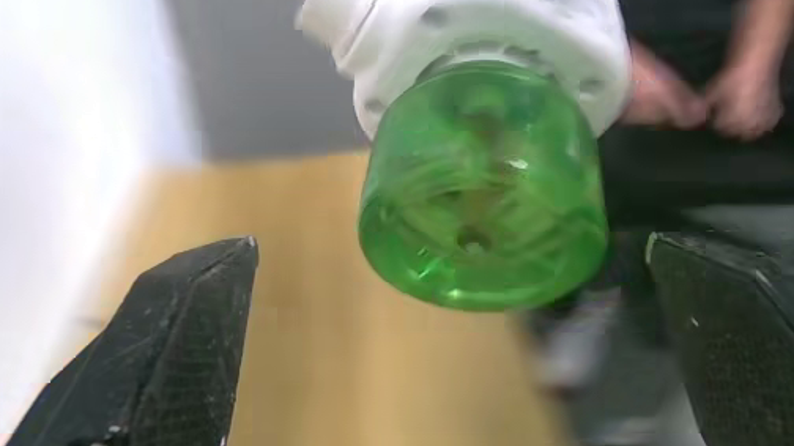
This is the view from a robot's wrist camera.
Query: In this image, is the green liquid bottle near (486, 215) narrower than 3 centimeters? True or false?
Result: False
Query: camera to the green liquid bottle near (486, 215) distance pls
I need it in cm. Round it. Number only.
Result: 11
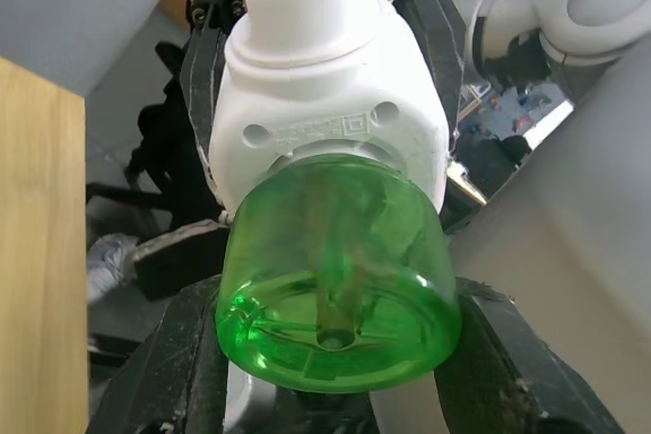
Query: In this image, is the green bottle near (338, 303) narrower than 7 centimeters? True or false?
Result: True
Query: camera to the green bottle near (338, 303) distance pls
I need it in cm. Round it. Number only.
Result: 7
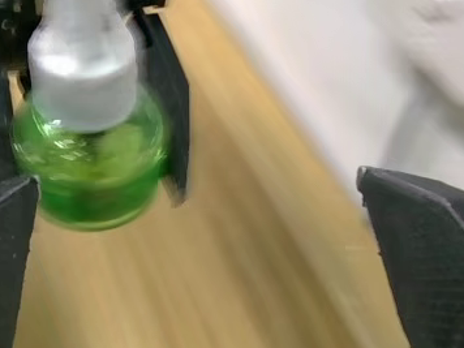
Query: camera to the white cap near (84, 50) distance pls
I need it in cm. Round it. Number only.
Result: 13
